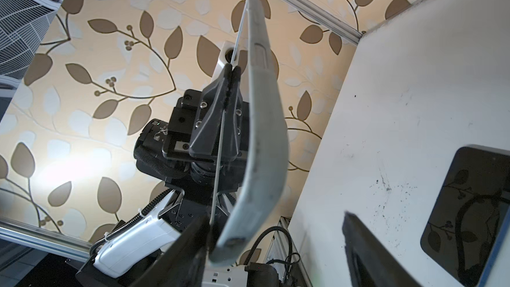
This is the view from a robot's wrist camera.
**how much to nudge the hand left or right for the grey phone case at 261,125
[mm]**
Left 4 mm

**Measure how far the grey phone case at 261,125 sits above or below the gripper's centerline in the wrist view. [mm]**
Up 59 mm

